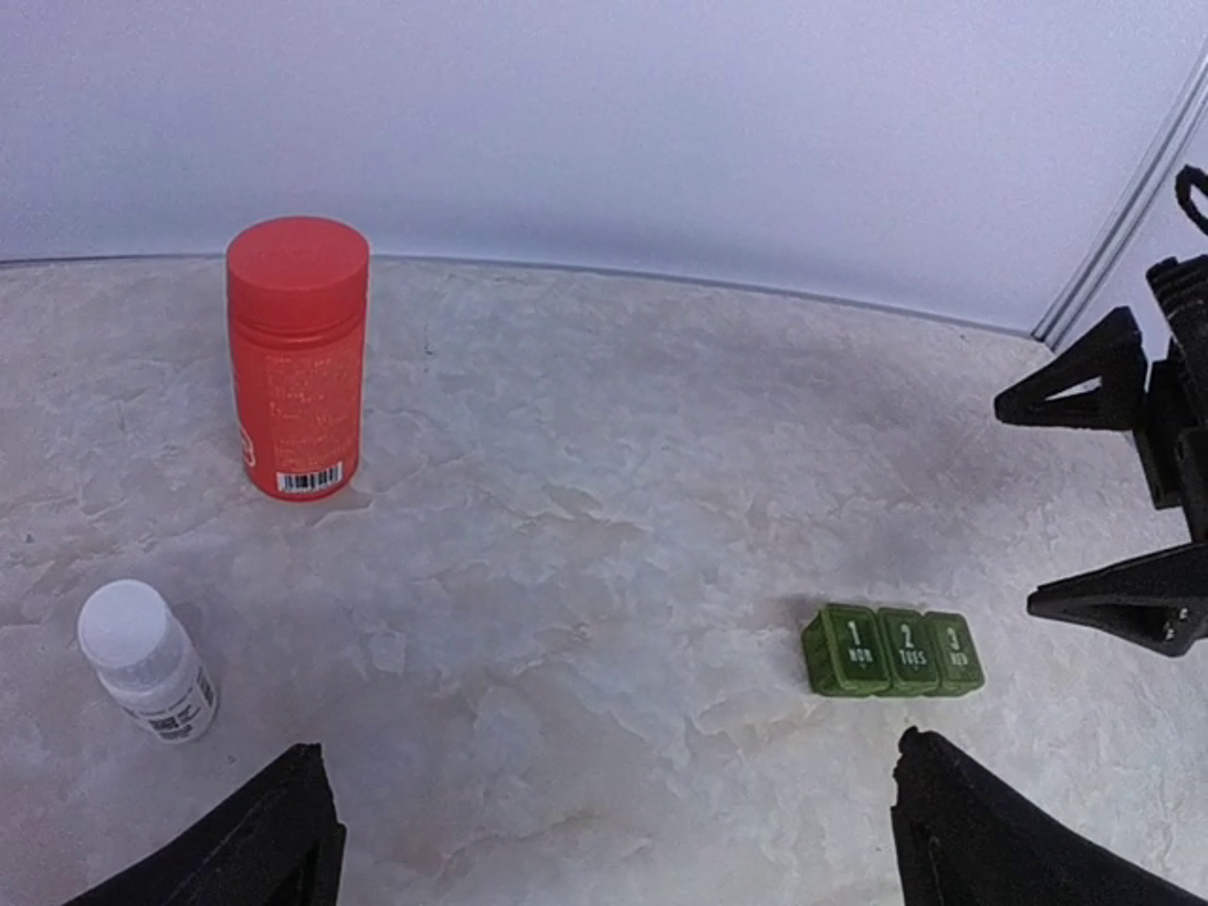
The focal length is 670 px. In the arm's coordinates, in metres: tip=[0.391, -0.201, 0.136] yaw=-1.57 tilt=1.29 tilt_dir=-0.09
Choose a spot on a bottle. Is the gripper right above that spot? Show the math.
Bottle: at (140, 652)
Spot straight below the gripper: (499, 897)
Offset right in the picture ≈ -0.112 m
Offset up in the picture ≈ 0.036 m
Picture right, in the arm's axes = (cos(yaw), sin(yaw)) = (cos(-1.57), sin(-1.57)) = (0.001, -1.000)
Picture up, in the arm's axes = (-sin(yaw), cos(yaw)) = (1.000, 0.001)
Move = offset right · picture right + offset up · picture up = -0.112 · (0.001, -1.000) + 0.036 · (1.000, 0.001) = (0.036, 0.112) m
New position = tip + move = (0.391, -0.201) + (0.036, 0.112) = (0.427, -0.089) m
Length of the move = √(0.036² + 0.112²) = 0.118 m
Lined up (within 0.02 m)? 0.118 ≥ 0.02, so no
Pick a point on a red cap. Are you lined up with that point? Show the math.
Red cap: at (295, 268)
Spot straight below the gripper: (499, 897)
Offset right in the picture ≈ -0.101 m
Offset up in the picture ≈ 0.152 m
Picture right, in the arm's axes = (cos(yaw), sin(yaw)) = (cos(-1.57), sin(-1.57)) = (0.001, -1.000)
Picture up, in the arm's axes = (-sin(yaw), cos(yaw)) = (1.000, 0.001)
Move = offset right · picture right + offset up · picture up = -0.101 · (0.001, -1.000) + 0.152 · (1.000, 0.001) = (0.152, 0.101) m
New position = tip + move = (0.391, -0.201) + (0.152, 0.101) = (0.543, -0.100) m
Length of the move = √(0.152² + 0.101²) = 0.182 m
Lined up (within 0.02 m)? 0.182 ≥ 0.02, so no
